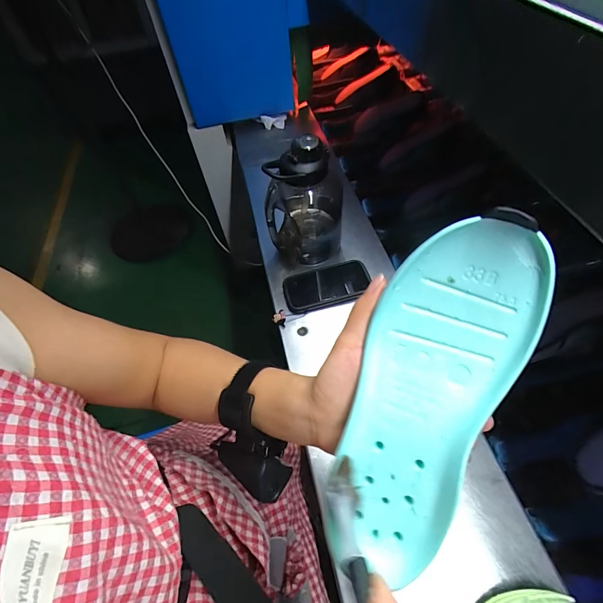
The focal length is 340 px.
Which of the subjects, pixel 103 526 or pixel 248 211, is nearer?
pixel 103 526

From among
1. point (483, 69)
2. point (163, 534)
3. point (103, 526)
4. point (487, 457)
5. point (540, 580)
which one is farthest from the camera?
point (483, 69)

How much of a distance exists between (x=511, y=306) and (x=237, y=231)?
131.8cm

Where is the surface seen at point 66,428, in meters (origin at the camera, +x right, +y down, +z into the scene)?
(-0.140, 0.076, 0.203)

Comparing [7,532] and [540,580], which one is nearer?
[7,532]

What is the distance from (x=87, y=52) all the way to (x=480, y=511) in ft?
5.75

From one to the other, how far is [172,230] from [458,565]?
1.69 m

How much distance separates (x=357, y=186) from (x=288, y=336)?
1.584 ft

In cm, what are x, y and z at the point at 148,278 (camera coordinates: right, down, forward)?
(-85.0, -12.7, 189.0)

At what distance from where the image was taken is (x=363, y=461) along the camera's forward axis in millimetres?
221

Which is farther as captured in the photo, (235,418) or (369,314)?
(235,418)

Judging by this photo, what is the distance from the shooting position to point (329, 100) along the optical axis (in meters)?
1.15

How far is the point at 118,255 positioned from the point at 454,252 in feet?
6.51

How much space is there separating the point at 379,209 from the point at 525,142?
12.73 inches

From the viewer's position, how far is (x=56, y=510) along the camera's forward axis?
166 millimetres

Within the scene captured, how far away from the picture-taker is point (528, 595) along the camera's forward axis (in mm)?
341

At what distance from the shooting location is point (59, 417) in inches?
7.95

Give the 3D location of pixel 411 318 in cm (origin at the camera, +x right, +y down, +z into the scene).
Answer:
(7.1, 1.1, 22.0)

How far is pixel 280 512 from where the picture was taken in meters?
0.38

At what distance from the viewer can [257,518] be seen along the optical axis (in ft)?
1.09

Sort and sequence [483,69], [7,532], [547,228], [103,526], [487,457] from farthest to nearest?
[483,69] > [547,228] > [487,457] > [103,526] > [7,532]

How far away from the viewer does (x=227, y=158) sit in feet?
3.67

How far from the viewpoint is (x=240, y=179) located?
3.826 ft
